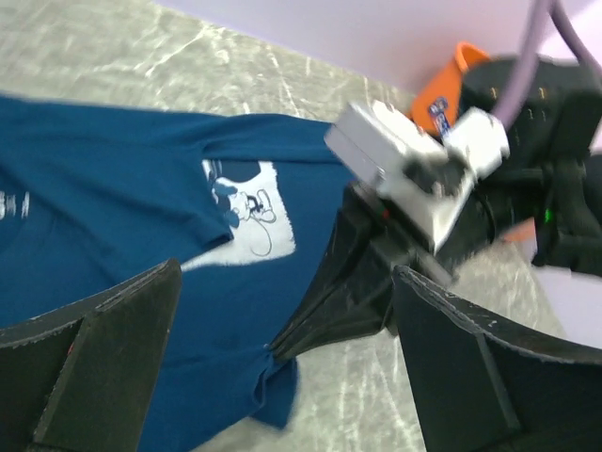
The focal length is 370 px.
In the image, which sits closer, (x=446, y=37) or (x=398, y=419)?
(x=398, y=419)

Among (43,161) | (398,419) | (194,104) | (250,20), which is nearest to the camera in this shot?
(43,161)

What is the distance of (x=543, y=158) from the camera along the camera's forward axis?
0.710 ft

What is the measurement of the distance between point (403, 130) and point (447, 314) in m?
0.092

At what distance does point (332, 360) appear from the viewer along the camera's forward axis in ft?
1.449

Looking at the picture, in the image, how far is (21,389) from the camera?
66mm

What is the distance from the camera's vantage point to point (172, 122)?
1.533 ft

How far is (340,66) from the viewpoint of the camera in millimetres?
767

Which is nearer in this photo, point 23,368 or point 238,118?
point 23,368

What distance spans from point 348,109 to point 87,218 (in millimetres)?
298

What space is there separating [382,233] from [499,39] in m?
0.816

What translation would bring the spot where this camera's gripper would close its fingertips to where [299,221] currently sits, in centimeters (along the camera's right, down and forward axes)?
(0.6, -2.7, 36.1)

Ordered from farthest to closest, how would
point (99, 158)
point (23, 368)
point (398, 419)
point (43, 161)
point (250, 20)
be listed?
point (250, 20), point (398, 419), point (99, 158), point (43, 161), point (23, 368)

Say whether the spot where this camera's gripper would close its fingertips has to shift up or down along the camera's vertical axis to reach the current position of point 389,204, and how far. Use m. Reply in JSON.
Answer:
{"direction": "up", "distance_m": 0.031}

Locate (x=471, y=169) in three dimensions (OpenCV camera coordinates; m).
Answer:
(0.076, -0.026, 0.161)

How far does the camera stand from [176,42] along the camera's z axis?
0.549 m

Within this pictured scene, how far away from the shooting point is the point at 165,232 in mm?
394

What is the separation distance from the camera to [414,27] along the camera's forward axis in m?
0.718

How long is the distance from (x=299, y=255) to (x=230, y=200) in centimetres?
11.4

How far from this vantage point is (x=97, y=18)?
492 millimetres

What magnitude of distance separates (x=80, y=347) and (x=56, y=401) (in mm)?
12

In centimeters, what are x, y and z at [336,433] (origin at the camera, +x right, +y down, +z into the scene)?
(4.0, 22.5, 40.2)

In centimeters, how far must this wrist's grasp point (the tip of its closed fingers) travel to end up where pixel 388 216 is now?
8.1

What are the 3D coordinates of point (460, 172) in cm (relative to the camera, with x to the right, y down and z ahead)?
(7.2, -2.5, 16.3)

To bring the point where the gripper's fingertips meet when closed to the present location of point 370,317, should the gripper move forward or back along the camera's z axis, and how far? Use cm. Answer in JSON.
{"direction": "forward", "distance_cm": 10.4}

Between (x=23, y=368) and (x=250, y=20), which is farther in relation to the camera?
(x=250, y=20)

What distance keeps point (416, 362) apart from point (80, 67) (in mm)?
507
